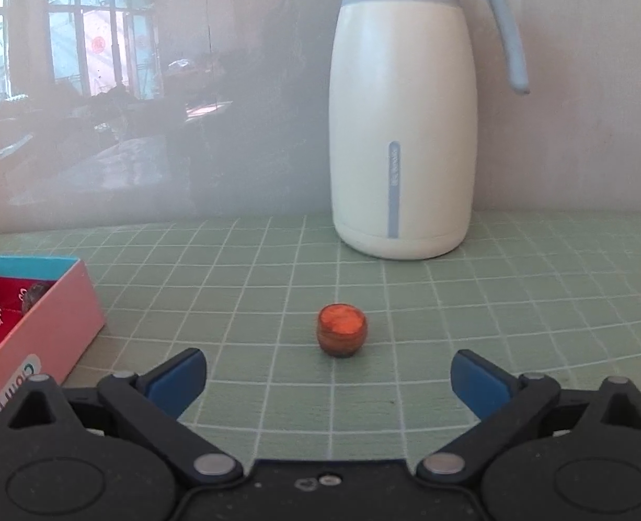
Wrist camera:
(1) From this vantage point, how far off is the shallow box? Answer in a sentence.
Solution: Seen from the camera, the shallow box lies at a depth of 8.1 inches.
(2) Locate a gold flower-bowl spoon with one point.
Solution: I don't see a gold flower-bowl spoon.
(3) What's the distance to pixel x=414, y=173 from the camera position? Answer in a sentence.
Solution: Pixel x=414, y=173 sits 10.9 inches from the camera.
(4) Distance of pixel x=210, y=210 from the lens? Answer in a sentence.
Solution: Pixel x=210, y=210 is at a depth of 17.8 inches.
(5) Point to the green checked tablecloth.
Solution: x=549, y=324
